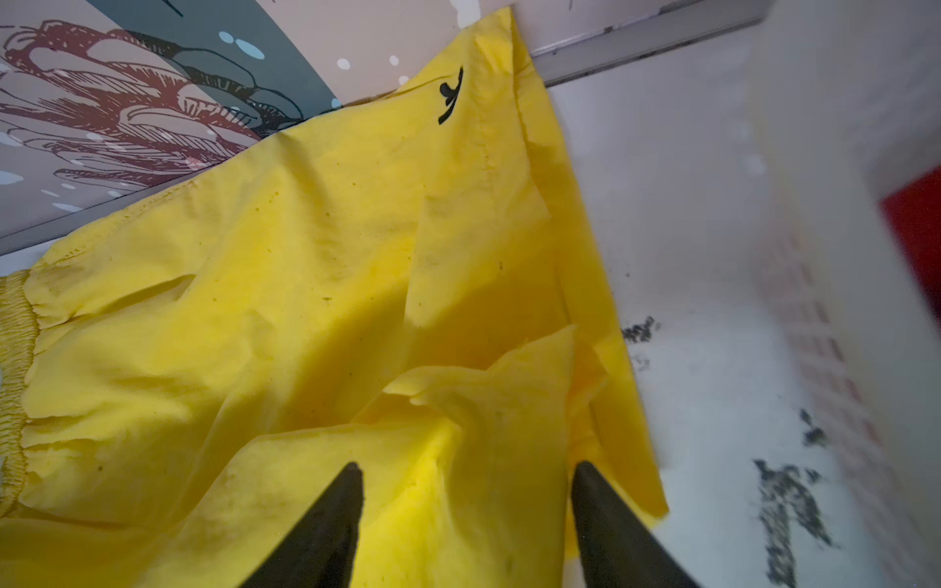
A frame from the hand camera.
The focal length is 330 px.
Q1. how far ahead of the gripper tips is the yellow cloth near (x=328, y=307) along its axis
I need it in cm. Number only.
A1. 12.8

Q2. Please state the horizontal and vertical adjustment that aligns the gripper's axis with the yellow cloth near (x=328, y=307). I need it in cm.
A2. left by 9.0 / down by 2.0

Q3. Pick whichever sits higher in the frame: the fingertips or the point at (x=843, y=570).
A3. the fingertips

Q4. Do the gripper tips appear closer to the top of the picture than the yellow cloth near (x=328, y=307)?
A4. no

